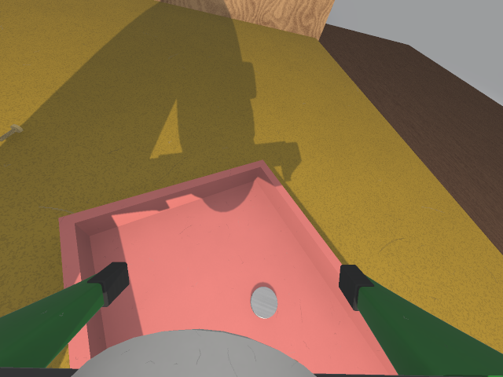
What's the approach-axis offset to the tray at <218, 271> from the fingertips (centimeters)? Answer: 4.3 cm.
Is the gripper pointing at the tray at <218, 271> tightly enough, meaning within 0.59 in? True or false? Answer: False.
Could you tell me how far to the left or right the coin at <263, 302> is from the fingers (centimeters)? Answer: Right 1.7 cm.
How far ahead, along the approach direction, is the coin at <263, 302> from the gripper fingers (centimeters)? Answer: 3.3 cm.
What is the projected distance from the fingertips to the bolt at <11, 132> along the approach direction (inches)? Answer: 3.5 in.
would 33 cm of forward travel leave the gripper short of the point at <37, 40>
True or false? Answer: False.
